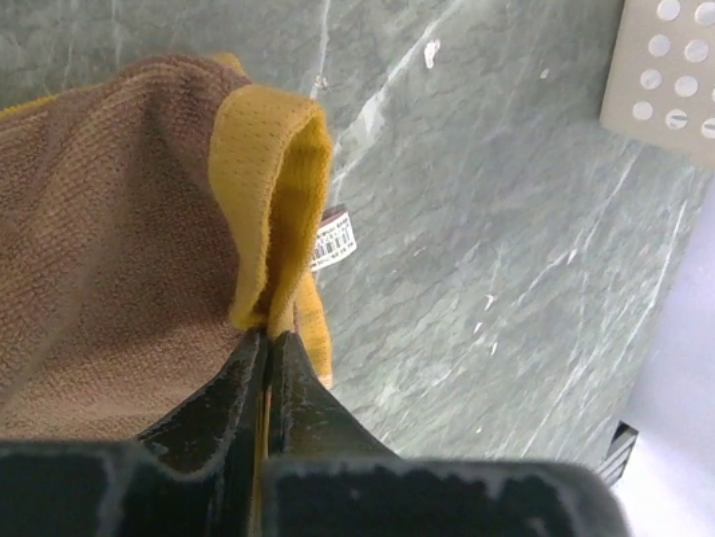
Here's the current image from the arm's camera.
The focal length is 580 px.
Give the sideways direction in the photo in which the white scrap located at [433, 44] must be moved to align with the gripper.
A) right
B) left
B
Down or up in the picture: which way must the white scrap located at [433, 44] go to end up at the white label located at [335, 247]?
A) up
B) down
B
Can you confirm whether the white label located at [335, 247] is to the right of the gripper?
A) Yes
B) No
A
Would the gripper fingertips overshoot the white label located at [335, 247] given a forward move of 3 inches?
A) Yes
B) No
A
